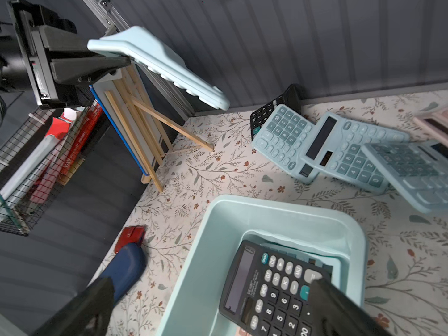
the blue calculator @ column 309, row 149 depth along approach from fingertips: 33 cm
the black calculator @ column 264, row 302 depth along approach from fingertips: 14 cm
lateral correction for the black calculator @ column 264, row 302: Right
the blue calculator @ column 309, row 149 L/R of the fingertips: Right
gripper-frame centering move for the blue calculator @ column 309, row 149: Right: 19 cm, down: 6 cm
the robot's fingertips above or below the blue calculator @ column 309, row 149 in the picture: Below
